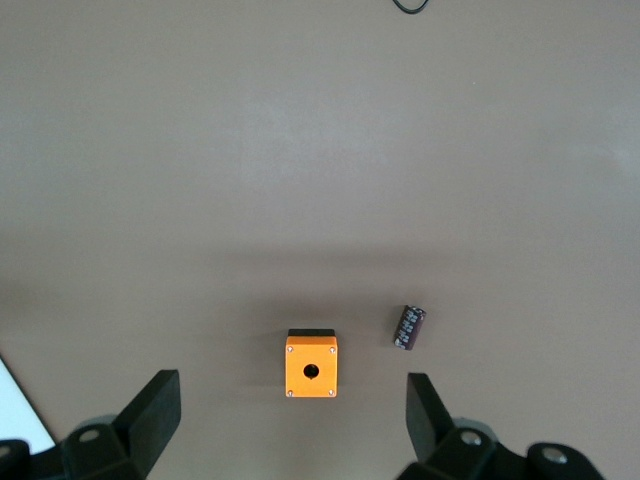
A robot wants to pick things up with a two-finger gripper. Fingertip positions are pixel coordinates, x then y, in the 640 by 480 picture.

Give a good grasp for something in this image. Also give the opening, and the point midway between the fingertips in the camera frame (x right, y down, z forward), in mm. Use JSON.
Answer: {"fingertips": [[280, 361], [342, 360]], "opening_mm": 90, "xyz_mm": [-16, 174, 565]}

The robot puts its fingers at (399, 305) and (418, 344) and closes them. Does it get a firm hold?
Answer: Yes

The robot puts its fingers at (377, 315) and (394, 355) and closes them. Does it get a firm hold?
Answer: No

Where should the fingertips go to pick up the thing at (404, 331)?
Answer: [[393, 320], [422, 330]]

